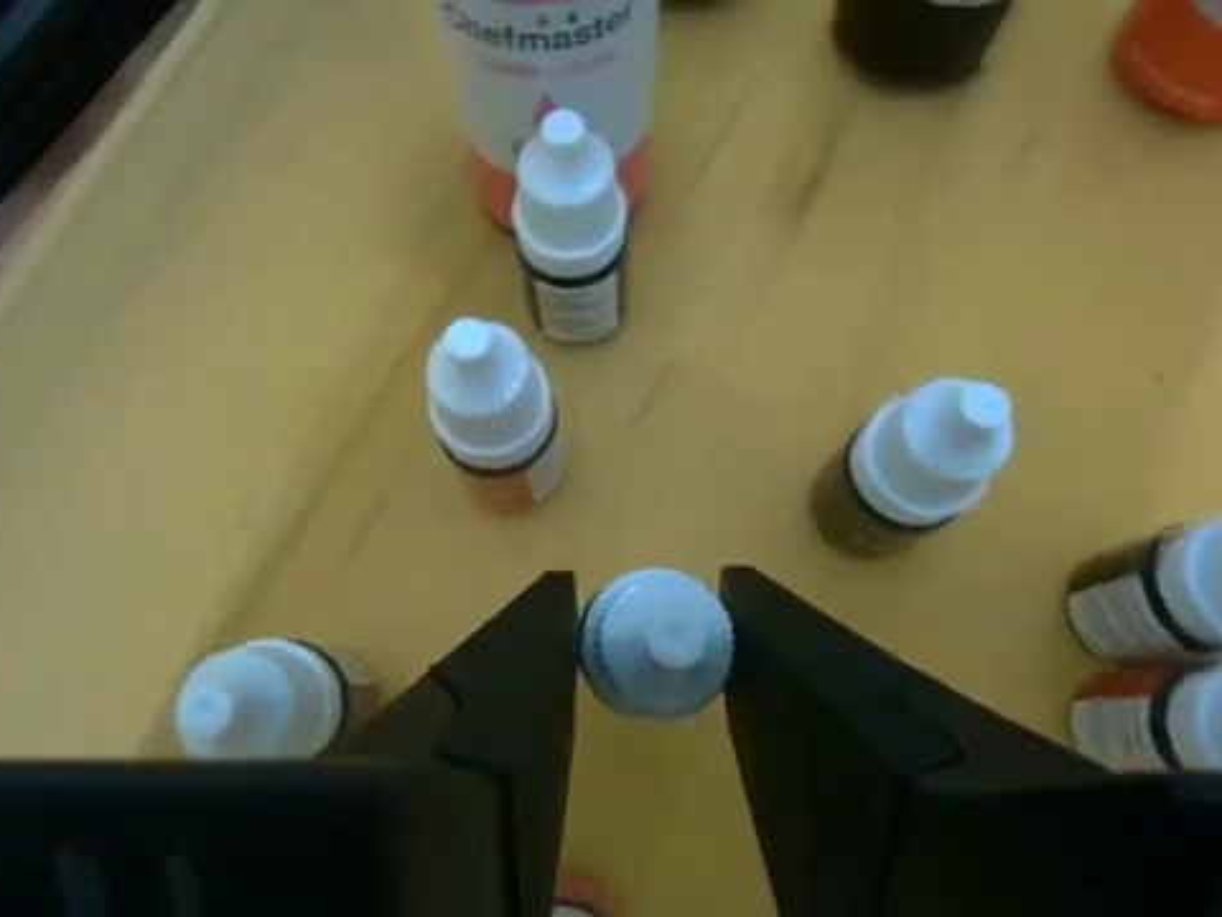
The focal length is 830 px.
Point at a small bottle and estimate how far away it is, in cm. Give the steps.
Location: (910, 475)
Edges: (879, 409), (950, 521)
Size in the image = sqrt((950 - 879)^2 + (521 - 409)^2) = 133 px
Actual size ≈ 1.7 cm
Depth = focal length * actual size / size in the image = 830 * 1.7 / 133 = 10.6 cm
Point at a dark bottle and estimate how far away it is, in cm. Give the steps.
Location: (915, 42)
Edges: (836, 44), (989, 44)
Size in the image = 989 - 836 = 153 px
Actual size ≈ 2.9 cm
Depth = focal length * actual size / size in the image = 830 * 2.9 / 153 = 15.7 cm
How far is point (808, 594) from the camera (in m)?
0.137
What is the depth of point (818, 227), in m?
0.157
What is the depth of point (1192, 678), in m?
0.106
